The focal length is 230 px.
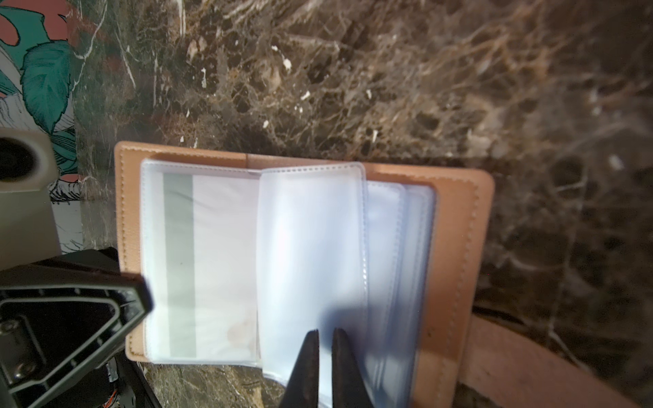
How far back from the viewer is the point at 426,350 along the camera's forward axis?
0.08 m

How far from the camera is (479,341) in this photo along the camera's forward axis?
2.80 inches

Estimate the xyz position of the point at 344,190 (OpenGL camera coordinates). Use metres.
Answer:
(0.008, 0.007, -0.084)

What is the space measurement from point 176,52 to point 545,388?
0.26 meters

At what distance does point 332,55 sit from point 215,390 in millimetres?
226

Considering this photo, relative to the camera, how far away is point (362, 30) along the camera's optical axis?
8.6 centimetres

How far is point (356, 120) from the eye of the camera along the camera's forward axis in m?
0.09

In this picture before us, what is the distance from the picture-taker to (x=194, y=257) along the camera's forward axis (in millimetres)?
107

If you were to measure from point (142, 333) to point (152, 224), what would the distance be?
54mm

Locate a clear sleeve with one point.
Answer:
(310,254)

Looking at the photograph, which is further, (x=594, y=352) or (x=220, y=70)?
(x=220, y=70)

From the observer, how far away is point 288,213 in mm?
99

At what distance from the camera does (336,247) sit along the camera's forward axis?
8.7 centimetres

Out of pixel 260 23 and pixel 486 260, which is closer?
pixel 486 260

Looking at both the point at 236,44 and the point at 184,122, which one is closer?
the point at 236,44

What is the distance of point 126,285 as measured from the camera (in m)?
0.11

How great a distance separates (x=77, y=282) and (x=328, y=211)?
0.399 ft

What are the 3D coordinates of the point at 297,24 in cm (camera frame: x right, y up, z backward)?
(-1.2, 8.0, -10.5)
